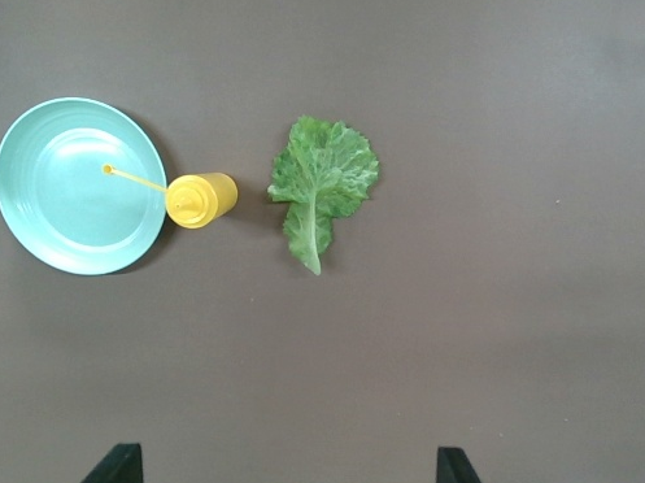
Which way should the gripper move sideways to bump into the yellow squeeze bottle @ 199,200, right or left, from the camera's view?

left

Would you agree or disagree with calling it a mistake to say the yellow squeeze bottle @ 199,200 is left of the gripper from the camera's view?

disagree

